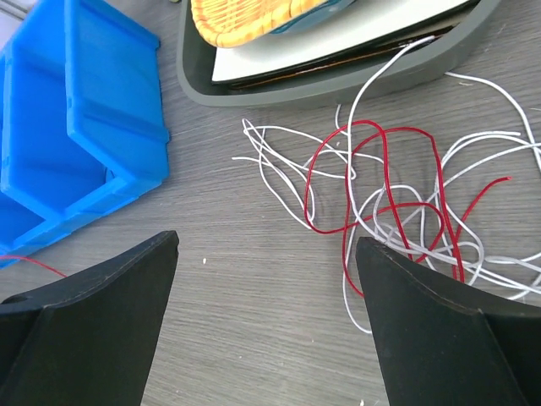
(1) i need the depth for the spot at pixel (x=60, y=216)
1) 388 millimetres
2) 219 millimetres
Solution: 1
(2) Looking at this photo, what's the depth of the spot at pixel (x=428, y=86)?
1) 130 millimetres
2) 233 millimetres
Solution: 2
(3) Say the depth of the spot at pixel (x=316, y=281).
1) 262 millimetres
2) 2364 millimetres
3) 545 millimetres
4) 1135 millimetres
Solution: 1
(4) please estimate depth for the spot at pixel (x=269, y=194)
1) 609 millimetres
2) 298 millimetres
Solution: 2
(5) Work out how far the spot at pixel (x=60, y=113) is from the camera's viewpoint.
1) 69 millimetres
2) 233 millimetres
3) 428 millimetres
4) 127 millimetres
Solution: 3
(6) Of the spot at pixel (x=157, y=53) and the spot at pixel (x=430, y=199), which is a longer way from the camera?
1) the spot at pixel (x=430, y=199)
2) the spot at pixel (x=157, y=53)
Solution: 2
